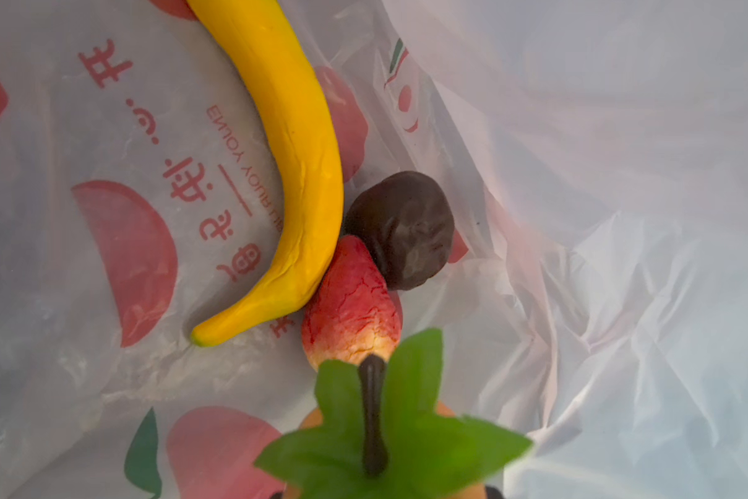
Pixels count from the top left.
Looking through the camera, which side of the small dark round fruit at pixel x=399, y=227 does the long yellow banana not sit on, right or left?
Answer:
Right
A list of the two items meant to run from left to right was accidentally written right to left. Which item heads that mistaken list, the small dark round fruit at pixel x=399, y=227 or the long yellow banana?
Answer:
The small dark round fruit
